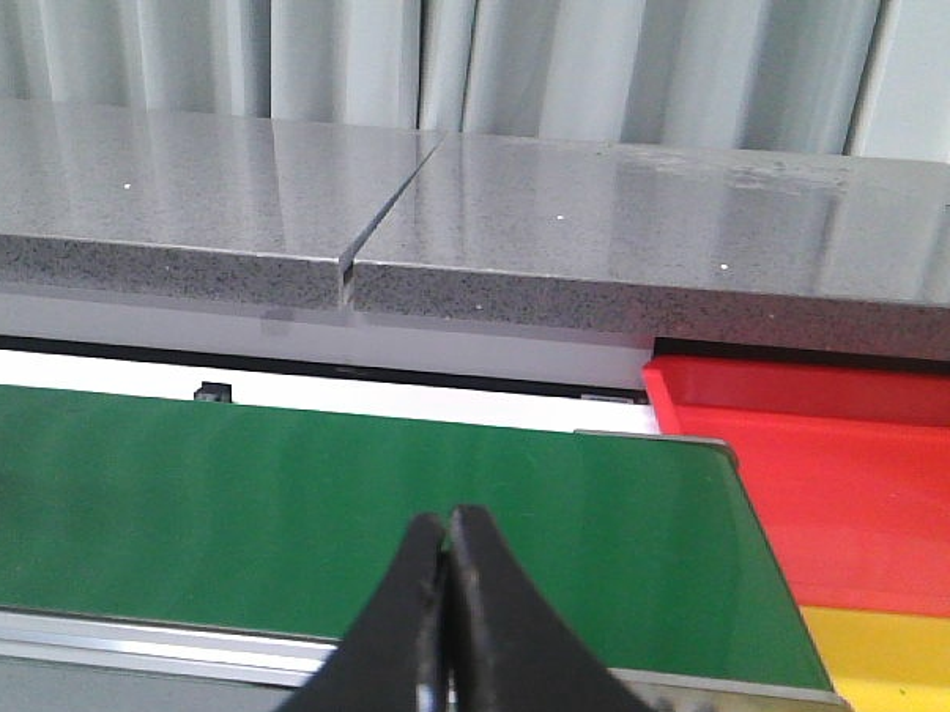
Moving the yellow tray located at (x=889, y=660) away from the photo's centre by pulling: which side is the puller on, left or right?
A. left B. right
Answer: B. right
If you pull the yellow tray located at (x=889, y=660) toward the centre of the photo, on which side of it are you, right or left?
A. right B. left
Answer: B. left
